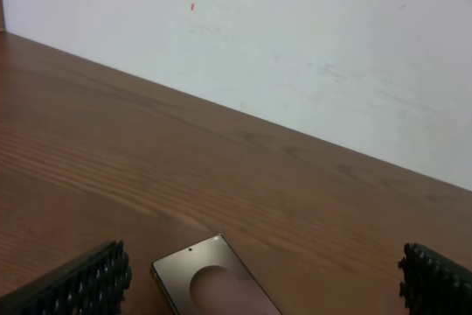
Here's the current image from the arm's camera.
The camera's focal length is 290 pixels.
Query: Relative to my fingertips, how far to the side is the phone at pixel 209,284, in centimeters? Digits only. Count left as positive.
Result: +5.5
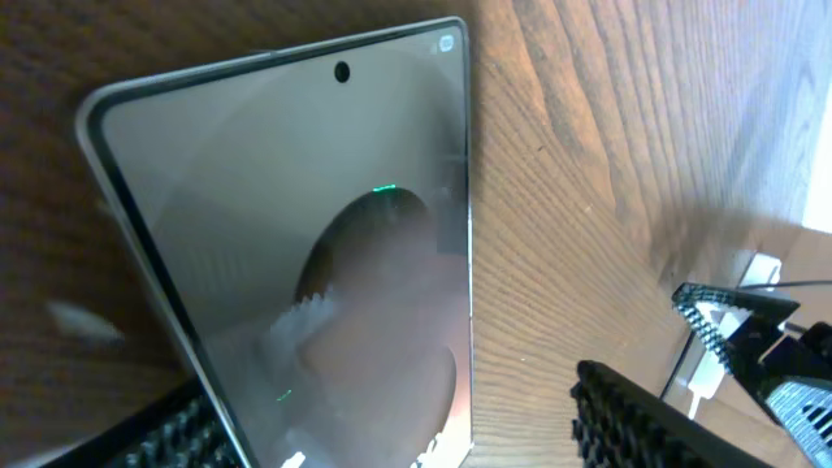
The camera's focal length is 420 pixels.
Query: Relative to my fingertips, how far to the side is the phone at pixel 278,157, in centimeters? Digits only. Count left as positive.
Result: +2.4
